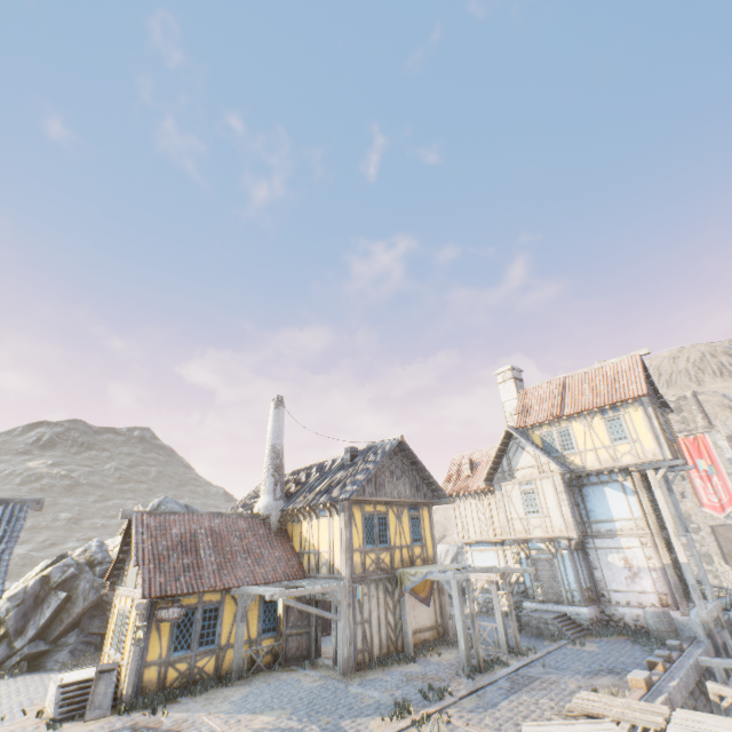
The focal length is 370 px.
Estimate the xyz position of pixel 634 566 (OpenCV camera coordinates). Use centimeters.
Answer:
(1239, 927, 1691)

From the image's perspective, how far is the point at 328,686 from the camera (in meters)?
12.1

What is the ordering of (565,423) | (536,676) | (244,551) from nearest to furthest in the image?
(536,676), (244,551), (565,423)

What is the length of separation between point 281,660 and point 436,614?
275 inches

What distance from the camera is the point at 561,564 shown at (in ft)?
60.3

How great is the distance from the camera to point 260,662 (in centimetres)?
1388

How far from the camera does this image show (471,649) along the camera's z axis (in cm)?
1530

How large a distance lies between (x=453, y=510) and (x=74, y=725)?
2070 cm

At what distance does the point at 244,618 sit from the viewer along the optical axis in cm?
1398

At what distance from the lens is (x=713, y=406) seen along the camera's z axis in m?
73.9

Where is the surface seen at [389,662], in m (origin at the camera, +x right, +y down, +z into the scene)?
(0.89, 11.25, 13.87)

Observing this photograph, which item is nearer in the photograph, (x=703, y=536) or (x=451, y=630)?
(x=451, y=630)

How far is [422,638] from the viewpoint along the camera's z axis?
52.1ft

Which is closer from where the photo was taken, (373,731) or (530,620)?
(373,731)

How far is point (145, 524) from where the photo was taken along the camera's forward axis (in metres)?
14.5

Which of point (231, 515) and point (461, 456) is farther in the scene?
point (461, 456)

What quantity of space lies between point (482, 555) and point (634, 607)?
855 centimetres

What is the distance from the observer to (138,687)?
11562mm

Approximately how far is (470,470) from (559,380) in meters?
8.55

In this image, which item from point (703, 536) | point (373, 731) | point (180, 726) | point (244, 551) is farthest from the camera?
point (703, 536)

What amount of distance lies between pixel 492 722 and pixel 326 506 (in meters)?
8.86

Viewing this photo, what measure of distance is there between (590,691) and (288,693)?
9.13 m

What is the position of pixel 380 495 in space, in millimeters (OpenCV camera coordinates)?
(652, 5924, 16703)
